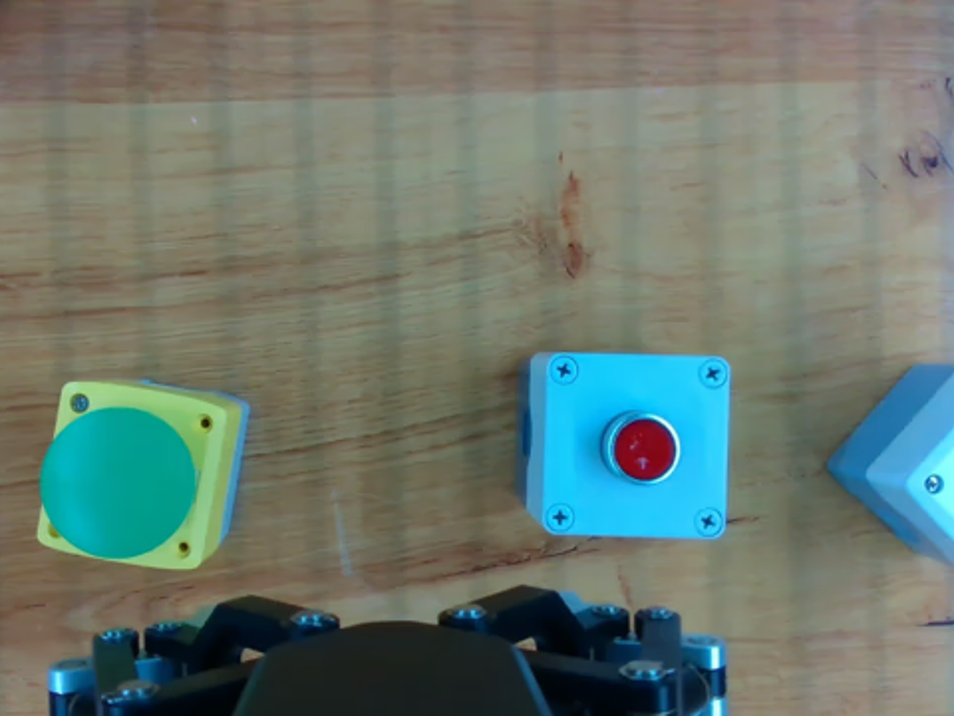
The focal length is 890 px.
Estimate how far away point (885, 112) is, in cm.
45.0
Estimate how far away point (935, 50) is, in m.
0.45
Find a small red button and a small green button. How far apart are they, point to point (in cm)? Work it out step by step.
Small red button: at (646, 446), depth ≈ 35.4 cm
Small green button: at (120, 476), depth ≈ 36.3 cm
Gap across the image ≈ 21.1 cm
Depth gap = 36.3 - 35.4 = 0.9 cm
Straight-line distance = sqrt(gap across the image^2 + depth gap^2) = sqrt(21.1^2 + 0.9^2) = 21.1 cm
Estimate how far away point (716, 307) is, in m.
0.45
